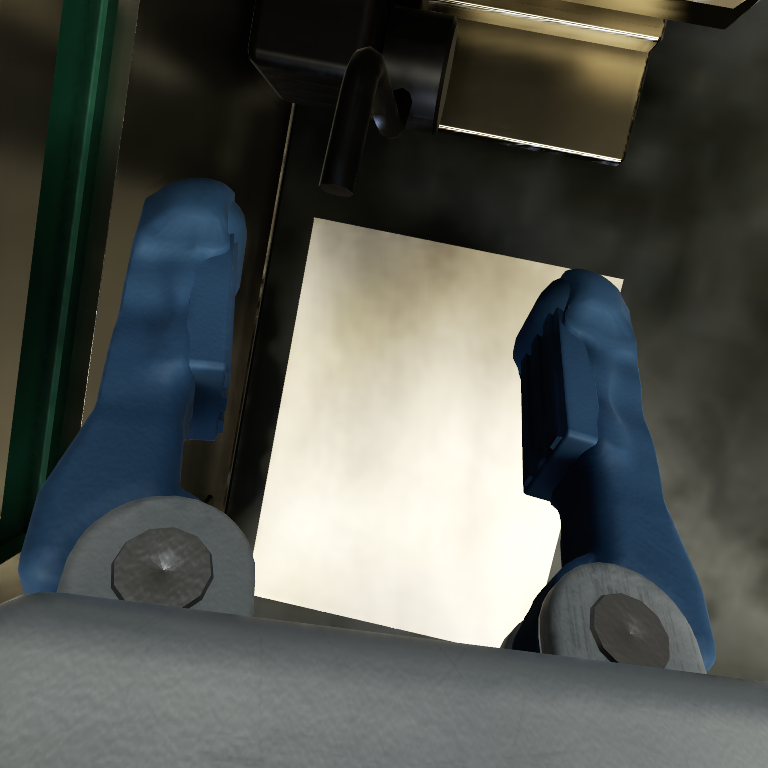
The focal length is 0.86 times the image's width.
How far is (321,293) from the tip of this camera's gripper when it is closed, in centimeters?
14.5

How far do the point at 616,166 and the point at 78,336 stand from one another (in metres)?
0.198

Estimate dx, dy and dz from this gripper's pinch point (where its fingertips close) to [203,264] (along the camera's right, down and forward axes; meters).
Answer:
(-0.028, 0.001, -0.024)

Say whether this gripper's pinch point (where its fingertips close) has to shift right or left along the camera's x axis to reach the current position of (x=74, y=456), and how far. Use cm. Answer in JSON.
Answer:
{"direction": "left", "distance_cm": 3.5}

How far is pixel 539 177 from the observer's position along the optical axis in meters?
0.251

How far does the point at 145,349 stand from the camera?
0.085 metres

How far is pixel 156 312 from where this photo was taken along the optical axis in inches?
3.59

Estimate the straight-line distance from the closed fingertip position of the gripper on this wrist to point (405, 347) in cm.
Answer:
14.2

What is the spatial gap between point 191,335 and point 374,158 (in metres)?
0.187

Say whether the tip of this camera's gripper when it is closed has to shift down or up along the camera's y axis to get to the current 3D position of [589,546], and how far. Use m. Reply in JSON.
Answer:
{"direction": "down", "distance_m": 0.040}

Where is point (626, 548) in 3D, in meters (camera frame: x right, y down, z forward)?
(0.031, 0.021, 0.083)

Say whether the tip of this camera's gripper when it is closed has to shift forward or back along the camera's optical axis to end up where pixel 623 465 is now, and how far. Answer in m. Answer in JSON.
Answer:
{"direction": "back", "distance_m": 0.028}

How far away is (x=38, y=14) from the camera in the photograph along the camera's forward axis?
0.109 metres

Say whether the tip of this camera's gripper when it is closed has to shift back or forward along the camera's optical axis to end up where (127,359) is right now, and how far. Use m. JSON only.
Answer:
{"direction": "back", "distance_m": 0.039}

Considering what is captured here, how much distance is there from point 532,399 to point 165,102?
0.115m

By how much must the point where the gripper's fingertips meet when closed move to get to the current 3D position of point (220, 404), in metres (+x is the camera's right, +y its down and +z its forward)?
(-0.024, 0.022, -0.031)

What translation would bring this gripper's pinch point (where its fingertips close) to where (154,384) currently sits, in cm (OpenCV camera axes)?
(-2.9, 1.9, -4.0)

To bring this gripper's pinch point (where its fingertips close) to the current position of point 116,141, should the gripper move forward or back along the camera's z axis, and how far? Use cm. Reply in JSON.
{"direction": "forward", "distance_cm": 2.1}

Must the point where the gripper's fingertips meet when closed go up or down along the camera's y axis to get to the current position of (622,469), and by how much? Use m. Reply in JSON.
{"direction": "down", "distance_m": 0.031}

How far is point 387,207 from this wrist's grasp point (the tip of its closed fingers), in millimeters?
145
